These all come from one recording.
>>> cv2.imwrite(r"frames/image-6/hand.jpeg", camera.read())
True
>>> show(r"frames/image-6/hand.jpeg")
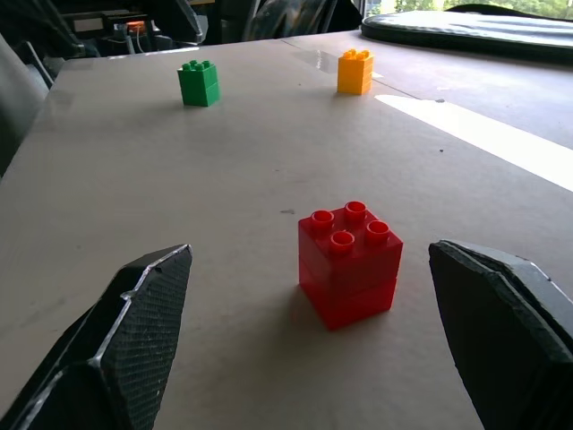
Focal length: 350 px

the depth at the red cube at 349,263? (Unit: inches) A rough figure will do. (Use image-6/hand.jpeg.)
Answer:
5 inches
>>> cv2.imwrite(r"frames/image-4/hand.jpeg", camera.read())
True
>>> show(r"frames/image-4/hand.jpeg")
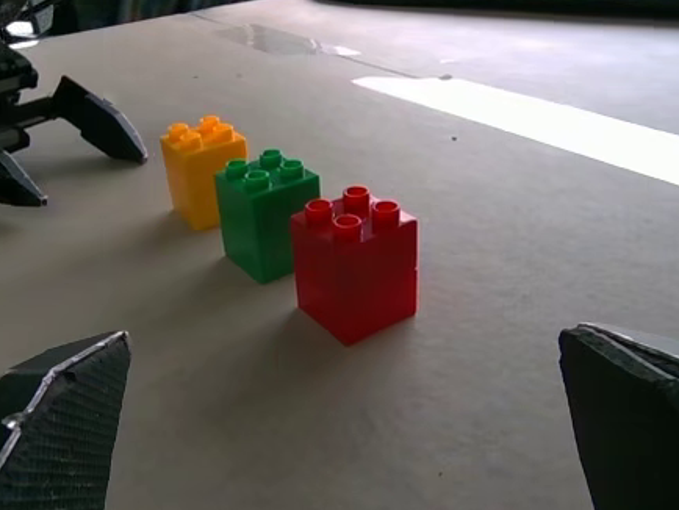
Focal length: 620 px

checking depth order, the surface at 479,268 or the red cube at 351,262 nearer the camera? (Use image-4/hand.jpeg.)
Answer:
the red cube at 351,262
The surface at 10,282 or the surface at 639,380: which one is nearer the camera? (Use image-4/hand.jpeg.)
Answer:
the surface at 639,380
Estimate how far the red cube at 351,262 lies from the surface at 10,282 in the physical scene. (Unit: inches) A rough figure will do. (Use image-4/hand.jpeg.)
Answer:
6 inches
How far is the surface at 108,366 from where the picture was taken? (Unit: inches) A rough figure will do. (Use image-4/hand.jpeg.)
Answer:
4 inches
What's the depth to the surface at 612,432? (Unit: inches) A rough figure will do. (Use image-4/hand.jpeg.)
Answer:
3 inches
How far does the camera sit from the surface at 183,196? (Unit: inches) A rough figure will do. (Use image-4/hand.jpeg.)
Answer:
11 inches
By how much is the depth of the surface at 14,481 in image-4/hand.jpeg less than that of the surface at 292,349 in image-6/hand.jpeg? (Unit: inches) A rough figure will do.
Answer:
3 inches
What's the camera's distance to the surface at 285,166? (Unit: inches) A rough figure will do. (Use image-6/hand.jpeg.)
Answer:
10 inches
